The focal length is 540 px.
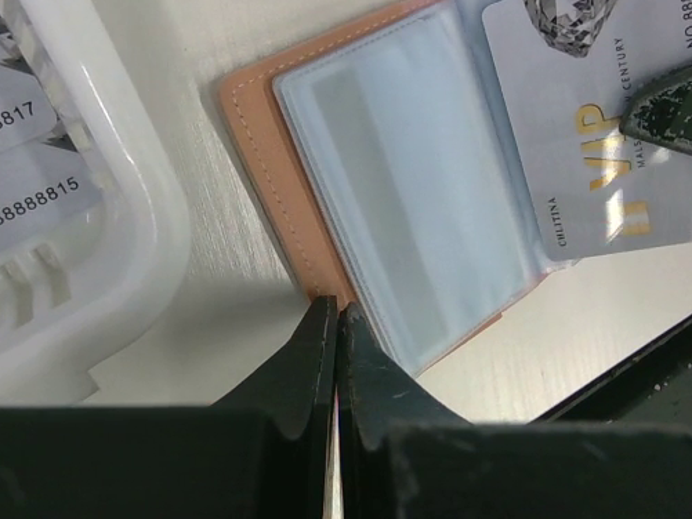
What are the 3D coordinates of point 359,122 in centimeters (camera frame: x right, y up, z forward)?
(0.4, 3.6, 14.2)

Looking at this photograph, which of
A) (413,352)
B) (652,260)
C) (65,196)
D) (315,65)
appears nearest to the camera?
(65,196)

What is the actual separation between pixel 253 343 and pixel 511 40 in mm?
113

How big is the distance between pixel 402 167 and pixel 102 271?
0.087m

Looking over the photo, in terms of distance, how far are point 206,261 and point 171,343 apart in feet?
0.072

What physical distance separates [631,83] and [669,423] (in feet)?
0.565

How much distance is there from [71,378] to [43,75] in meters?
0.060

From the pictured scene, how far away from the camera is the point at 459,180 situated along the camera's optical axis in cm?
16.2

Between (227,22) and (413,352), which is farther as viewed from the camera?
(413,352)

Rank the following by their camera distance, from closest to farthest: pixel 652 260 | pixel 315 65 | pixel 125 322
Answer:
pixel 125 322 → pixel 315 65 → pixel 652 260

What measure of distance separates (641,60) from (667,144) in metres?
0.024

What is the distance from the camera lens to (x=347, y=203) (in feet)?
0.472

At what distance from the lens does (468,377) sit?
0.186 meters

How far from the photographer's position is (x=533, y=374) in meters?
0.202

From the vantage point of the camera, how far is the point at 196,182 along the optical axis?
0.428 feet

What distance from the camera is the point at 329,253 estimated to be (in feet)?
0.479

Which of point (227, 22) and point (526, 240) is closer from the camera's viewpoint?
point (227, 22)

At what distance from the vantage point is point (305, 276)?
145mm

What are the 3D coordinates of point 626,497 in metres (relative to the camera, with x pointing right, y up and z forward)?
(0.016, -0.014, 0.031)

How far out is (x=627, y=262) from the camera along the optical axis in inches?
8.68

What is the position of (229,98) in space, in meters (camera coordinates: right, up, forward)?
(-0.028, 0.039, 0.129)

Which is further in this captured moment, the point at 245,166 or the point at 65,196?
the point at 245,166

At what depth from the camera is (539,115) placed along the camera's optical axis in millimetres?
162
